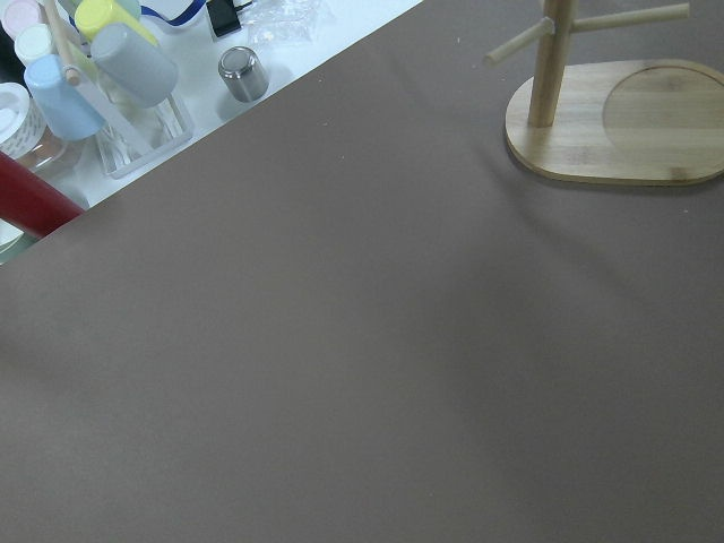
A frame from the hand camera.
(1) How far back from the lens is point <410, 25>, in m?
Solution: 0.609 m
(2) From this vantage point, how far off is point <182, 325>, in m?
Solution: 0.527 m
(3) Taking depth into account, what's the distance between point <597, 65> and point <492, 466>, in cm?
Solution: 40.4 cm
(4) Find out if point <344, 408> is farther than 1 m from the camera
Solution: no
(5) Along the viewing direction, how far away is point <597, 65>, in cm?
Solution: 53.1 cm
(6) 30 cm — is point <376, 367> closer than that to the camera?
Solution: no
